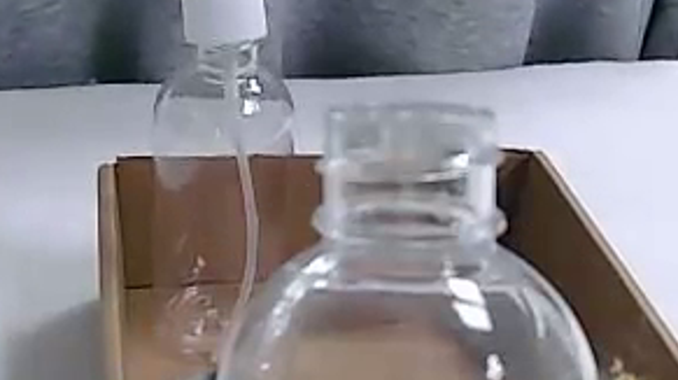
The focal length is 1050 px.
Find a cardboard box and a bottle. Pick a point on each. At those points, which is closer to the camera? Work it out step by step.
Cardboard box: at (551, 229), depth ~ 37.5 cm
Bottle: at (224, 108), depth ~ 31.7 cm
Depths: 31.7 < 37.5
Closer to the camera: bottle
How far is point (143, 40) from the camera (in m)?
0.518
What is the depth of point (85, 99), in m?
0.490
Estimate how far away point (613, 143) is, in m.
0.489
